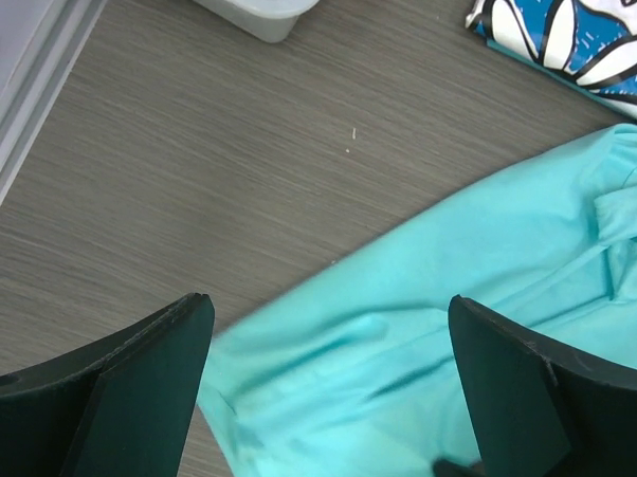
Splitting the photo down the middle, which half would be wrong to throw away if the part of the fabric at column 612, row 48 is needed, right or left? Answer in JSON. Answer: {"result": "right"}
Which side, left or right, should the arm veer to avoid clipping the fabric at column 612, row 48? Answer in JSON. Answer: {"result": "left"}
